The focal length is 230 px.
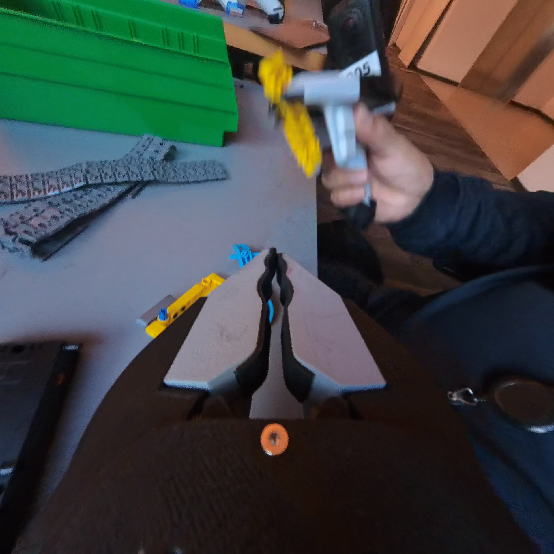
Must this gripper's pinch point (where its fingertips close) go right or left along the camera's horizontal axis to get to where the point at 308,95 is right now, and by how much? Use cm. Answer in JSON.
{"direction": "right", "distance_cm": 2.1}

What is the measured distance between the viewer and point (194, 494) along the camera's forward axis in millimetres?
42

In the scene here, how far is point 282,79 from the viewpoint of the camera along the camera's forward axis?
5.74 inches

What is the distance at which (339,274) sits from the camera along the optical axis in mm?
370

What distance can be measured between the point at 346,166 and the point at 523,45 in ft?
20.675

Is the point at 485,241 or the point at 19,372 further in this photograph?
the point at 485,241

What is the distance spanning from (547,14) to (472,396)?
6.432 meters

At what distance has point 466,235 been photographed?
258mm

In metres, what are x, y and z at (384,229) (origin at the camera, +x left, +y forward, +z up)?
(-0.689, 1.490, 0.304)

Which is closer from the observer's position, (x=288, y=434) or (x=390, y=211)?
(x=288, y=434)

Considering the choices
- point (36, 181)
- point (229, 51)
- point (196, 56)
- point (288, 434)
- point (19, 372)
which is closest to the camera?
point (288, 434)

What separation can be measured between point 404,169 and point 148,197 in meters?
0.269

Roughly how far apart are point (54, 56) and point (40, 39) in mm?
13

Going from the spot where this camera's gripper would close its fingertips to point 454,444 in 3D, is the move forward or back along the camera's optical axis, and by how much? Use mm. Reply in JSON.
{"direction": "back", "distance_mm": 100}

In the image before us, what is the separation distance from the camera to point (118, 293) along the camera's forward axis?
0.616 ft

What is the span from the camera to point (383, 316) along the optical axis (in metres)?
0.297

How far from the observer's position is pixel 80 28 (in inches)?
8.64

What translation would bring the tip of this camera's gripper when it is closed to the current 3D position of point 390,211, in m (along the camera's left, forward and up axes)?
(-0.127, 0.109, 0.058)

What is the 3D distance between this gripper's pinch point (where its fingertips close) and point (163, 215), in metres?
0.160

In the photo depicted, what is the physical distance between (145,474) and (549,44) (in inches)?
258.17

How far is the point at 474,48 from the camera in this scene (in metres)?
3.829

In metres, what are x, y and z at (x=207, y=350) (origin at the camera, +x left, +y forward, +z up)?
(0.022, 0.074, -0.023)

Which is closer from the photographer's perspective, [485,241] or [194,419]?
[194,419]

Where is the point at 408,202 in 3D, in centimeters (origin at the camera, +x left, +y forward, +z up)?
(-14.2, 25.1, 8.1)

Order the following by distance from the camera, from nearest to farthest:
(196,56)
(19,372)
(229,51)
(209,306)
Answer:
(209,306), (19,372), (196,56), (229,51)

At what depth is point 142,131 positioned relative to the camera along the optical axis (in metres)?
0.308

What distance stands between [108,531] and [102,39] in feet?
1.198
